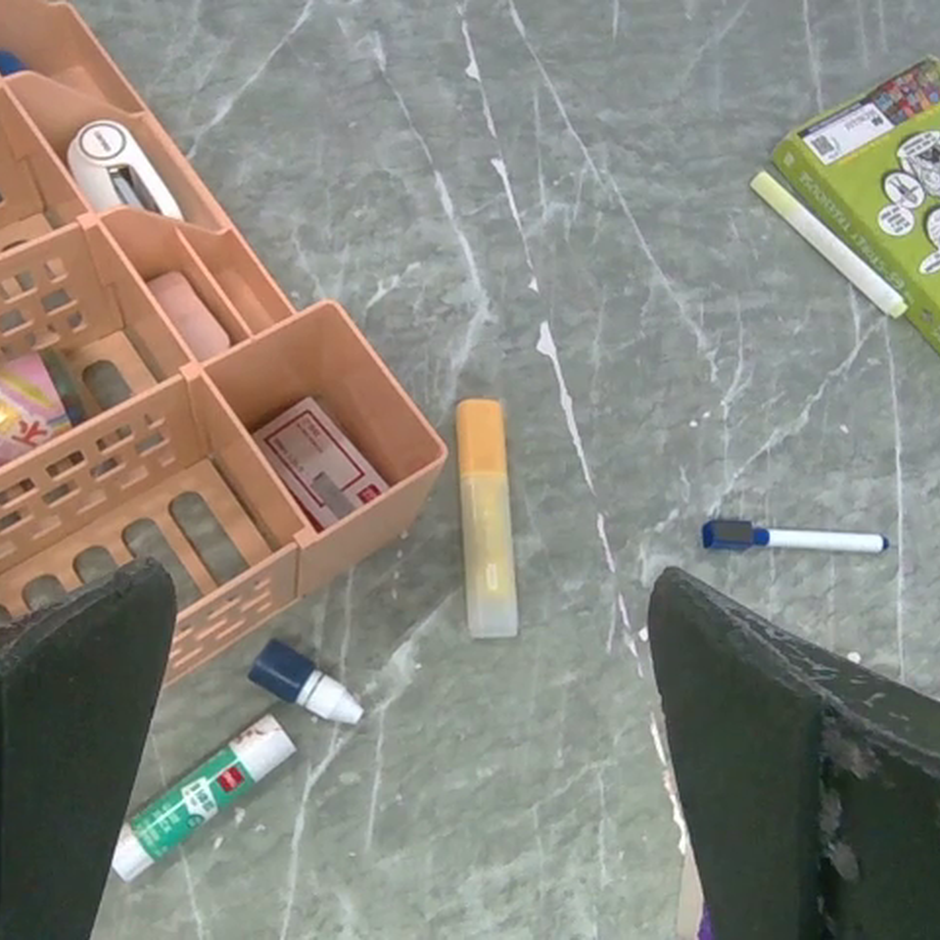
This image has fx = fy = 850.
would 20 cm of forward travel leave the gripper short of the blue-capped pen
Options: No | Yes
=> No
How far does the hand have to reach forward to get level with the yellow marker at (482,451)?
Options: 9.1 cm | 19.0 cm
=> 19.0 cm
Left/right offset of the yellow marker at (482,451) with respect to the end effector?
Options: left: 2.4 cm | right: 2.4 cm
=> right: 2.4 cm
